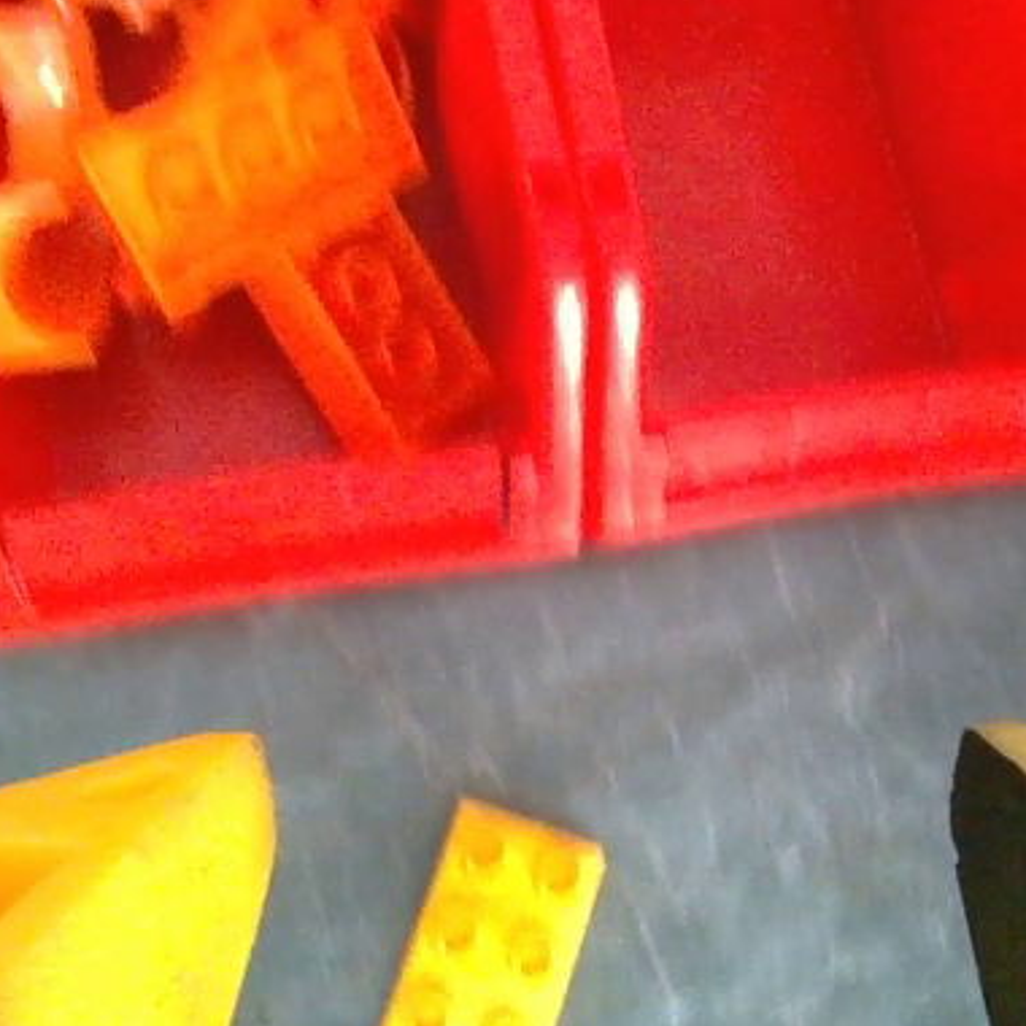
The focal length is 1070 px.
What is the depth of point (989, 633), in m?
0.261
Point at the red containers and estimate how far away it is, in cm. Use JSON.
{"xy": [606, 363], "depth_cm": 19.2}
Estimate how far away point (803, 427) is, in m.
0.220
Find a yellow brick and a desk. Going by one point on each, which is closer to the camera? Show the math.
Yellow brick: pixel (495, 924), depth ≈ 21.4 cm
Desk: pixel (814, 657), depth ≈ 25.1 cm
Compare the depths: 21.4 < 25.1
Closer: yellow brick
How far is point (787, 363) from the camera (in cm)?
26.8
